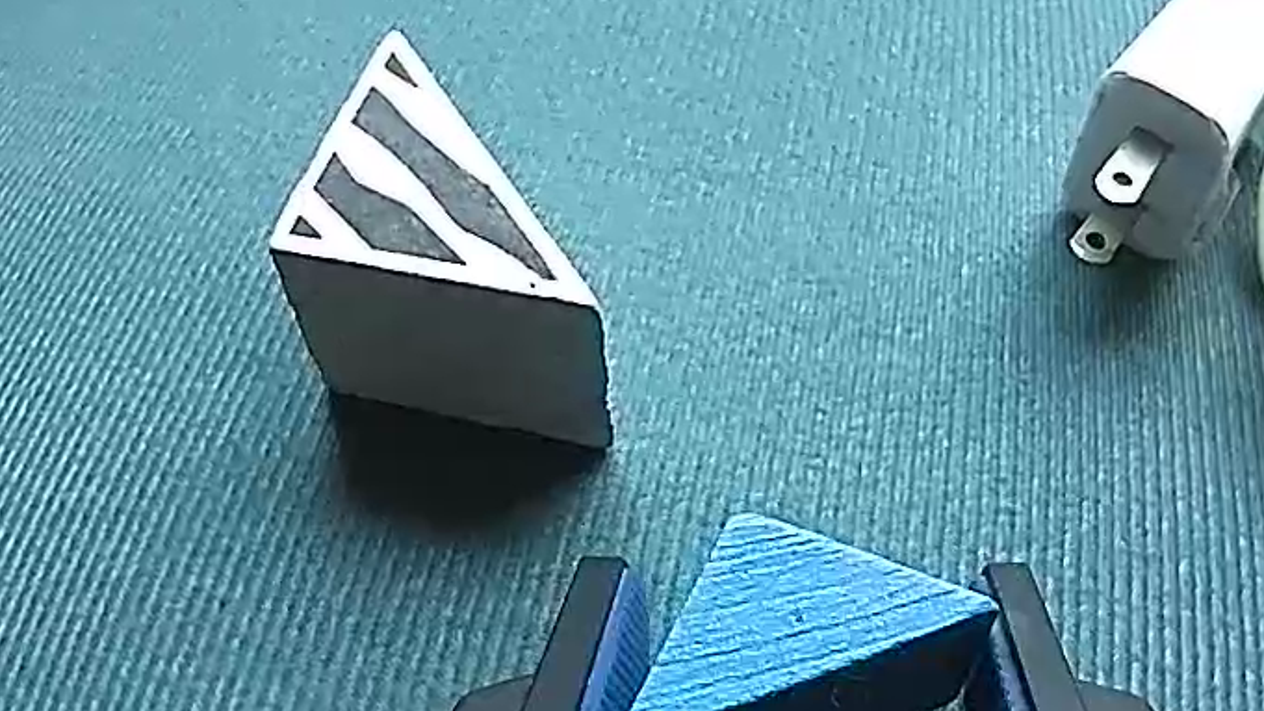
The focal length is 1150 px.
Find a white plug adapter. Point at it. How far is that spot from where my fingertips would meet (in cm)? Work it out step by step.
Where the fingertips would meet: at (792, 591), depth ≈ 13.1 cm
White plug adapter: at (1149, 180), depth ≈ 15.3 cm
Forward = object depth - fingertip depth = 15.3 - 13.1 = 2.2 cm
Right of the fingertips ≈ 4.9 cm
Down from the fingertips ≈ -5.0 cm
Straight-line distance = sqrt(forward^2 + right^2 + down^2) = sqrt(2.2^2 + 4.9^2 + (-5.0)^2) = 7.3 cm
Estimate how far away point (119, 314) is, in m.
0.145
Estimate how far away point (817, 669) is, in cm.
10.0
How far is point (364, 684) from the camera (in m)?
0.117
